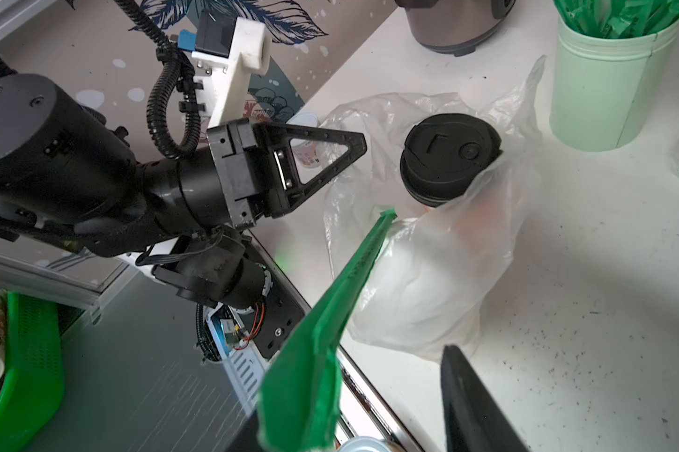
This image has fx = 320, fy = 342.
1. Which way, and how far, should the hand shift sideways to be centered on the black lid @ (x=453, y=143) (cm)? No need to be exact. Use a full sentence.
The lateral shift required before the jaws line up with the black lid @ (x=453, y=143) is 6 cm to the right.
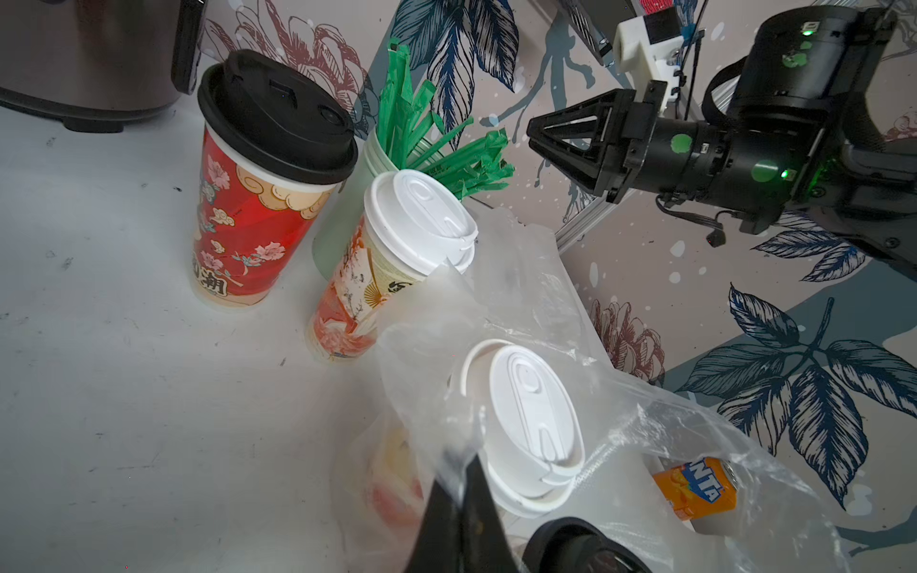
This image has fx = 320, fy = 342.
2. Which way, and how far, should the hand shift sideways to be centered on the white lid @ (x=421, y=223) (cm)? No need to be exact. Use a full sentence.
The lateral shift required before the jaws line up with the white lid @ (x=421, y=223) is 2 cm to the left.
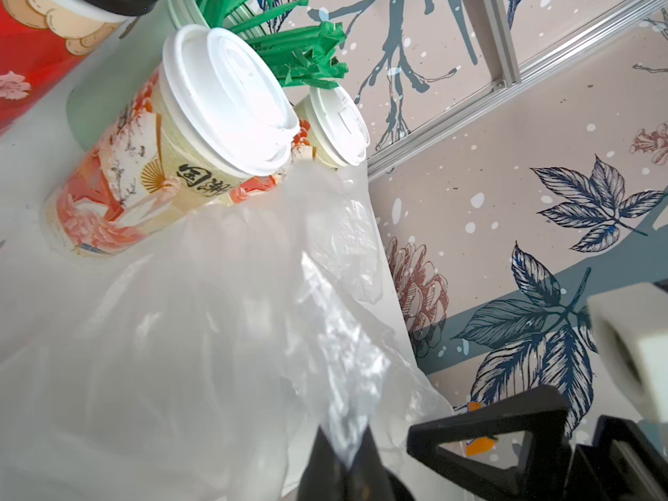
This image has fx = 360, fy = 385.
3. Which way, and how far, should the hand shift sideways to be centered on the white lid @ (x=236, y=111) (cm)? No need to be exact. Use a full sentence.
The lateral shift required before the jaws line up with the white lid @ (x=236, y=111) is 5 cm to the left.
